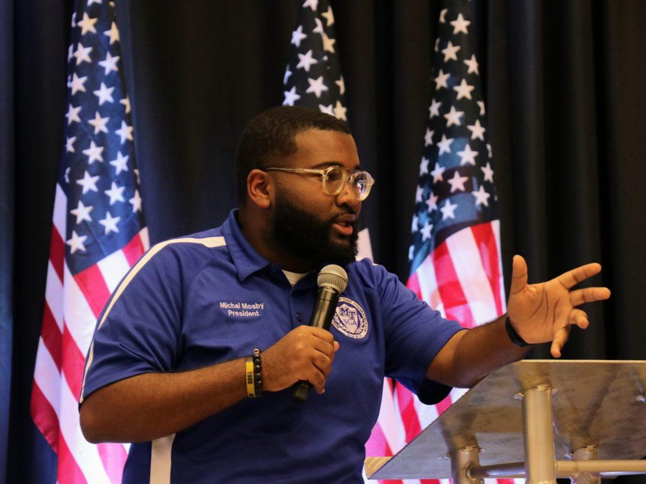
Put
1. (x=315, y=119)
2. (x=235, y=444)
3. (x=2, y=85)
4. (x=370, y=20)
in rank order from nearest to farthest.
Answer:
(x=235, y=444), (x=315, y=119), (x=2, y=85), (x=370, y=20)

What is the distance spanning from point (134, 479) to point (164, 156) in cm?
321

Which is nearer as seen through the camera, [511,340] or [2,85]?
[511,340]

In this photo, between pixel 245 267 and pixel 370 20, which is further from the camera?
pixel 370 20

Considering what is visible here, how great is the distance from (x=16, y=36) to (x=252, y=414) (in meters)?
3.30

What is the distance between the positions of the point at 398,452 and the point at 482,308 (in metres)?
3.18

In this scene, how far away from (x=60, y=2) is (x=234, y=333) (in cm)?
306

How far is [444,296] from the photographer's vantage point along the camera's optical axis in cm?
723

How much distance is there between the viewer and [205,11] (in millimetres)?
7507

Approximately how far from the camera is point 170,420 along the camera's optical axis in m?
3.84

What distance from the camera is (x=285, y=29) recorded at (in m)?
7.58

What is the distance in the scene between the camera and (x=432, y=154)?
7.65 meters

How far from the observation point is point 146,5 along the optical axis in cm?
732

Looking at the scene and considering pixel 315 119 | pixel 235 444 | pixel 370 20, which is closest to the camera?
pixel 235 444

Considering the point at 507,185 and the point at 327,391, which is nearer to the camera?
the point at 327,391

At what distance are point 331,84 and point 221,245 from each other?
260 centimetres

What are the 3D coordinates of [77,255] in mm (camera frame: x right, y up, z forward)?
(-934, -52, 6415)

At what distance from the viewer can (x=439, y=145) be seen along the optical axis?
754 centimetres

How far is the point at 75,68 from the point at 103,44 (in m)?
0.15

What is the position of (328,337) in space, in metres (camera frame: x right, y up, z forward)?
(0.01, -0.21, 3.76)

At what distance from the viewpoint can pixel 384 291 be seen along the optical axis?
5.06m

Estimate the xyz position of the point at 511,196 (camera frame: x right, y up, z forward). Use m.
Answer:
(0.90, 0.21, 8.01)

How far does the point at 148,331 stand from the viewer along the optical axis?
4061 millimetres
